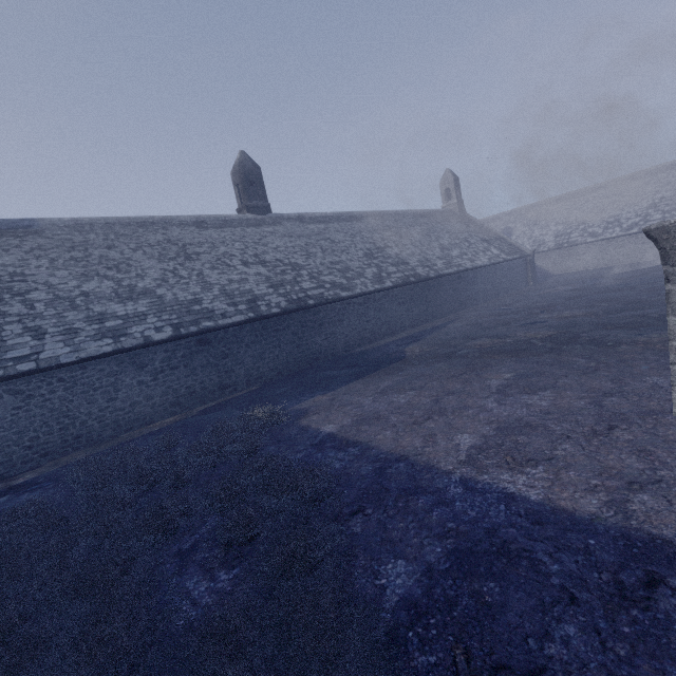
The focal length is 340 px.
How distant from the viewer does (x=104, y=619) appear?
3484 millimetres

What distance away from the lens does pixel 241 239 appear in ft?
63.1

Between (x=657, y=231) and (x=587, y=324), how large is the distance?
918cm

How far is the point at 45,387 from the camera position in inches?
407

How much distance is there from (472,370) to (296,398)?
230 inches

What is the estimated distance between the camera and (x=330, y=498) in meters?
5.26

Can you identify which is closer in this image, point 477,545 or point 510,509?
point 477,545

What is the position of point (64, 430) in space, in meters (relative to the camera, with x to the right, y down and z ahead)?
(-8.56, 2.90, 10.60)

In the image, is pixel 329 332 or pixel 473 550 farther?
pixel 329 332

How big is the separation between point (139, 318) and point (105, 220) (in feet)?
25.0

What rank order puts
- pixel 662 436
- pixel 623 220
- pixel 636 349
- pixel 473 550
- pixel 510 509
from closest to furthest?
pixel 473 550
pixel 510 509
pixel 662 436
pixel 636 349
pixel 623 220

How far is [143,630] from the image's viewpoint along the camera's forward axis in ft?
12.1

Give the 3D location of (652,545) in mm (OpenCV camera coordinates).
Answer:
(3365, 2222, 3619)

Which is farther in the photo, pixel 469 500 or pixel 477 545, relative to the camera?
pixel 469 500

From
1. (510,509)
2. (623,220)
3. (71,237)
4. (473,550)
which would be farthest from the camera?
(623,220)

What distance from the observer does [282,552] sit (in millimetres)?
4320

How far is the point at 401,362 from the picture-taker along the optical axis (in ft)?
44.0

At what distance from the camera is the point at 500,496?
4824 millimetres

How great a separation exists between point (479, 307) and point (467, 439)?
19.7 meters

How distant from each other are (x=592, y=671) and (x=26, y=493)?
37.0ft

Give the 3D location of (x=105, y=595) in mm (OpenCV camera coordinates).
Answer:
(-2797, 3088, 4059)

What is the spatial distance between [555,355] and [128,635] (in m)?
11.6

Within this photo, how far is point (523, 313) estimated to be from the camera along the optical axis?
18641mm
